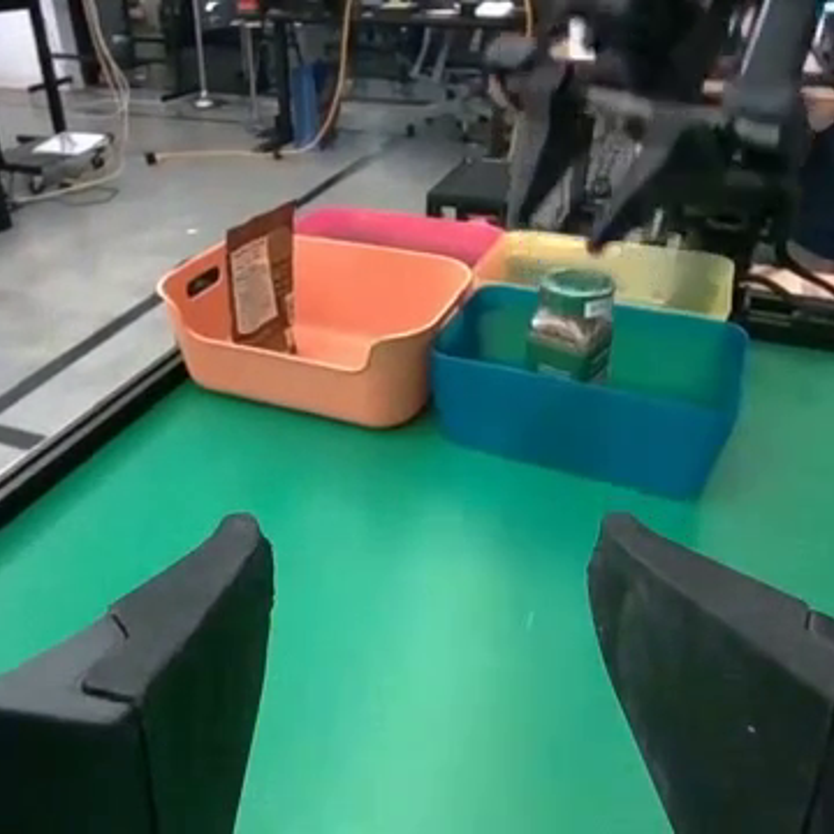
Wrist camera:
> Say how far the tool tip is from the blue bin seen at (633, 432).
1. 205mm
2. 382mm
3. 110mm
2.
